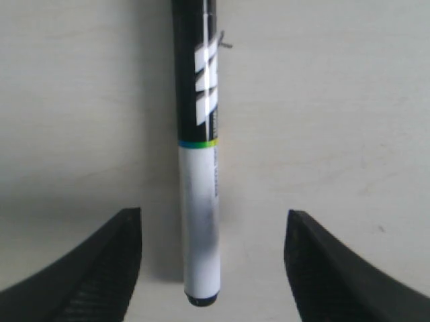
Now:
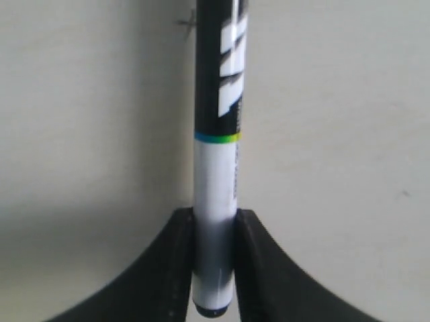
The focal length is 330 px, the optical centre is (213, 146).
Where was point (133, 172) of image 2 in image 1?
[139, 167]
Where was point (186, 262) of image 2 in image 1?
on the gripper
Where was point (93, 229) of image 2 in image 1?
[88, 215]
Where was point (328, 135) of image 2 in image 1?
[322, 161]
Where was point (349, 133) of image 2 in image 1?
[340, 162]
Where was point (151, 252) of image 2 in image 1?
on the gripper
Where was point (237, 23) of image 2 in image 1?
moved
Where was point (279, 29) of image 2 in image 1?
[296, 61]
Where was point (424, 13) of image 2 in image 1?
[419, 70]
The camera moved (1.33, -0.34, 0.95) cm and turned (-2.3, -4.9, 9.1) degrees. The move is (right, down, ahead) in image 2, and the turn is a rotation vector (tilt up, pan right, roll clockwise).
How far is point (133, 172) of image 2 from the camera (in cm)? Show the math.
In image 1: (139, 167)
Lens distortion: small
Corrected for the turn = (139, 167) rotated by (2.3, 4.9, -9.1) degrees = (171, 163)
Shift in x = 171 - 133 = 38 px
Pixels from centre = 171 - 213 = -42 px
Depth = (focal length × move right - pixels from centre × move ahead) / shift = (330 × 1.33 - (-42) × 0.95) / 38 = (438.9 - (-39.9)) / 38 = 478.8 / 38 = 12.6 cm
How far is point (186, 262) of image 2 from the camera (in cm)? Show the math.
In image 1: it moves with the camera, so can't triangulate
Estimated depth ≈ 9.2 cm
